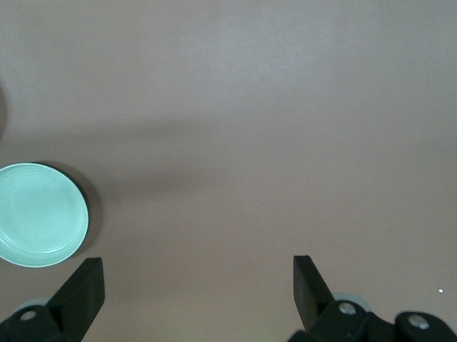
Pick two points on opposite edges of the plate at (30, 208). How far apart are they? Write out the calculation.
Real size: about 19.2 cm
Opposite edges: (31, 163), (31, 266)
Size in pixels = 266 - 163 = 103 px
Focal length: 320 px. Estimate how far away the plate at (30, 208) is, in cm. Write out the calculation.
Distance = focal length * real size / size in pixels = 320 * 19.2 / 103 = 59.7 cm
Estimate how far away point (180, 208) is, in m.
0.605
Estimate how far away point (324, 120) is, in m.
0.585
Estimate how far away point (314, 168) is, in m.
0.601
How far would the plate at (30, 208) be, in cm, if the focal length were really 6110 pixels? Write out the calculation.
Distance = focal length * real size / size in pixels = 6110 * 19.2 / 103 = 1139.0 cm
